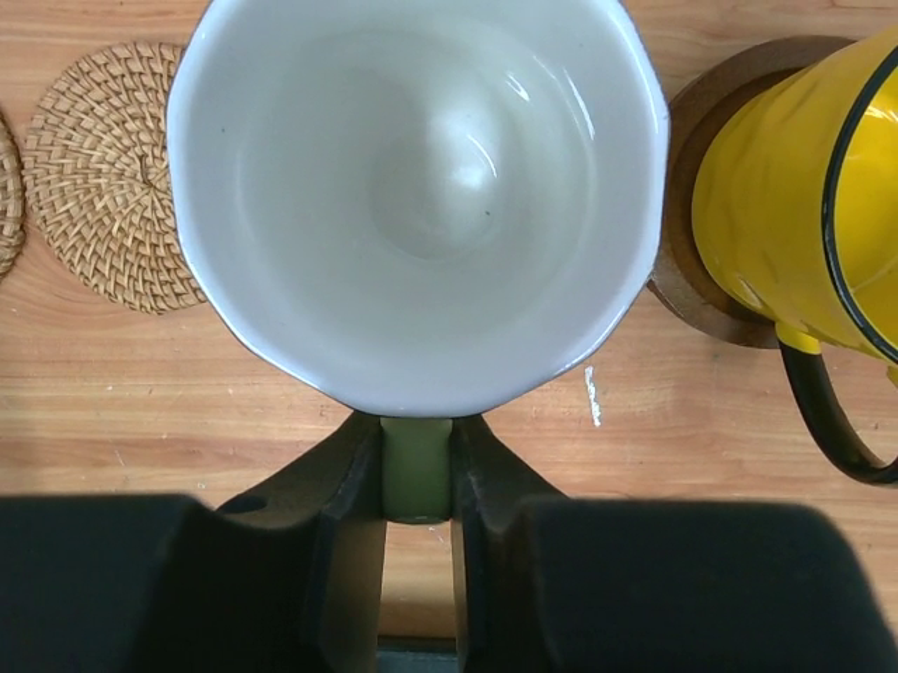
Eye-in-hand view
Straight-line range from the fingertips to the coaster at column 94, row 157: 16.1 centimeters.
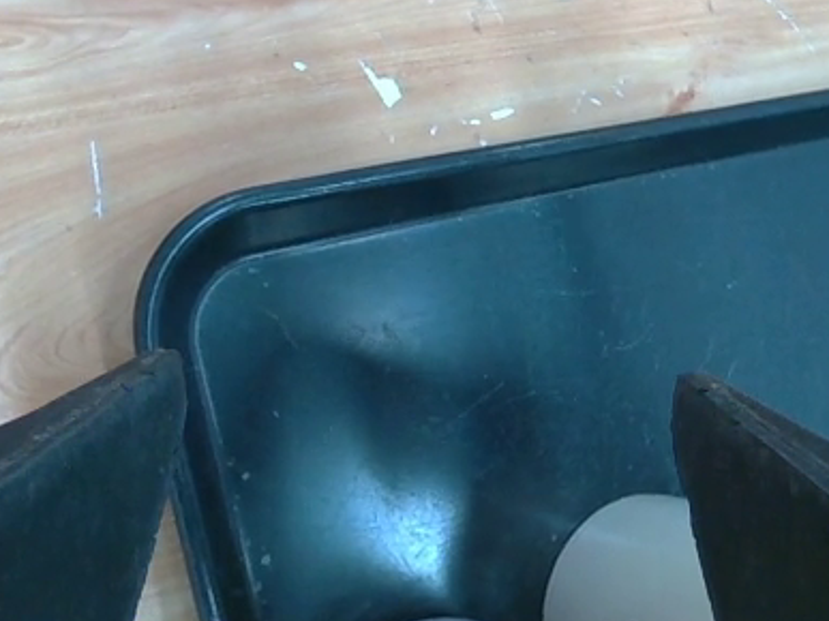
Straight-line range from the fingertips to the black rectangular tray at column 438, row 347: 11.6 centimeters.
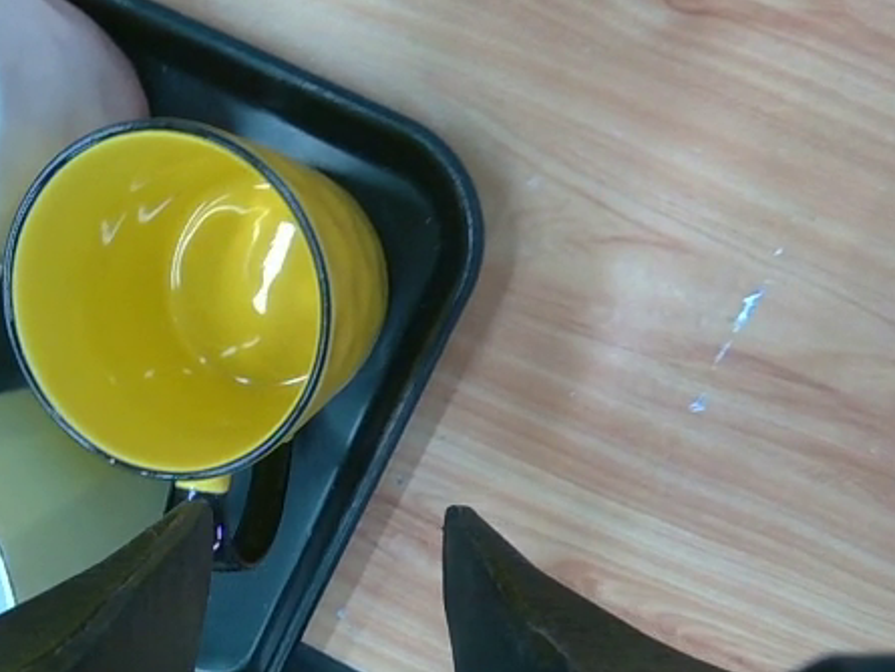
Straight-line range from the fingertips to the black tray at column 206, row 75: 17.9 centimeters.
